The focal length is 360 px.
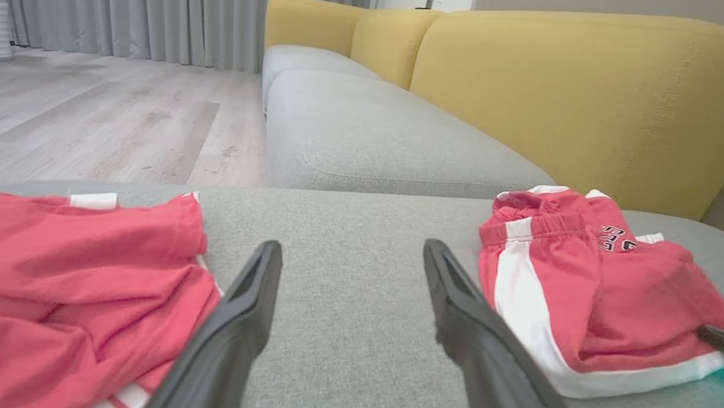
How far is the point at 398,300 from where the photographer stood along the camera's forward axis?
245mm

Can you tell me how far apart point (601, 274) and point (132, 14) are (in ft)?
12.533

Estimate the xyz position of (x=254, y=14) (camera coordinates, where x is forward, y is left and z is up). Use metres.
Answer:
(3.246, 0.964, 1.699)

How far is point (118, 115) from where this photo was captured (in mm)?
1692

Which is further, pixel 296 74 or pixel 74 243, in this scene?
pixel 296 74

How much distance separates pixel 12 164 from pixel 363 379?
147.9 cm

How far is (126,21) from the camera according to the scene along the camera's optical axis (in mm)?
2999

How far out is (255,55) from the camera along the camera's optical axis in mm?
3394

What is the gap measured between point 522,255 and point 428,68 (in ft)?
4.441

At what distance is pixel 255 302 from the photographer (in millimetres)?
79

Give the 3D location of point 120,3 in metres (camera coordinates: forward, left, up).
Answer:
(2.931, 2.004, 1.671)

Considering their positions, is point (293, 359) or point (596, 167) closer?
point (293, 359)

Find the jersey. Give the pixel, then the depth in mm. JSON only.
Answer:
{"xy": [31, 290], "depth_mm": 158}

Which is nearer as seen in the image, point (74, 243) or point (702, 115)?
point (74, 243)

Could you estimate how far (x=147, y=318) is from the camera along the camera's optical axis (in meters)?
0.175

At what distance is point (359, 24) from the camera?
2517 millimetres

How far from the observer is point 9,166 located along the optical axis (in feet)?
3.572

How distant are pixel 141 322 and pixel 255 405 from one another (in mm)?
72

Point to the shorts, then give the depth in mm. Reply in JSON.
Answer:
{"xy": [585, 290], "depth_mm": 223}
